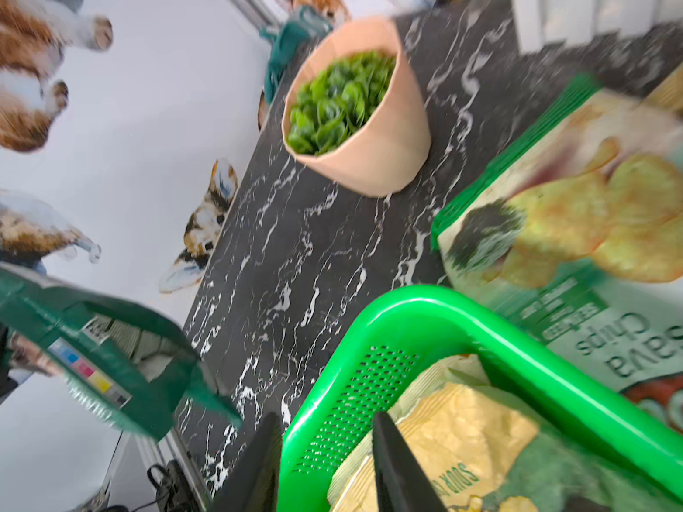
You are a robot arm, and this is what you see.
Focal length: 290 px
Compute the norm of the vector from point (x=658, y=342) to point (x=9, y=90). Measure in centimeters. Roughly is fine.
72 centimeters
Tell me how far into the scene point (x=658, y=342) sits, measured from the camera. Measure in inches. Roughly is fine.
8 inches
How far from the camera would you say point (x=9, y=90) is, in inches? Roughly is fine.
15 inches
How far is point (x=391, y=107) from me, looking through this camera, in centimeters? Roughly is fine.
25 centimeters
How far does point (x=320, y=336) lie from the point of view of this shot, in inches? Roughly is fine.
15 inches
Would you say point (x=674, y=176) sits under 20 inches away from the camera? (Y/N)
Y
